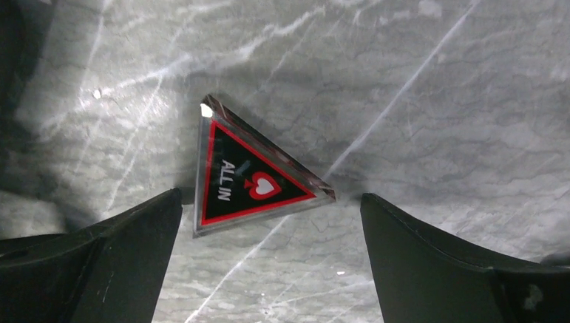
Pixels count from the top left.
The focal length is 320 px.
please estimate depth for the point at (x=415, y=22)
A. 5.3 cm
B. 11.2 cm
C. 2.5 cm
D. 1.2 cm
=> B. 11.2 cm
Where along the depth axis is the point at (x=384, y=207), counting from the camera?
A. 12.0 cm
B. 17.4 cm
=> A. 12.0 cm
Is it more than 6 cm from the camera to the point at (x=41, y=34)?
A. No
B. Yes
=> B. Yes
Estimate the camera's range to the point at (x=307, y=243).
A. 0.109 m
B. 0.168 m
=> B. 0.168 m
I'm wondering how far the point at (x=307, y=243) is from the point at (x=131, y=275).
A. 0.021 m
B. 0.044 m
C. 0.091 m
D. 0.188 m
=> C. 0.091 m
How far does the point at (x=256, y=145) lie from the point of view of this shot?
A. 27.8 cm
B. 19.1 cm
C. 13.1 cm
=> C. 13.1 cm
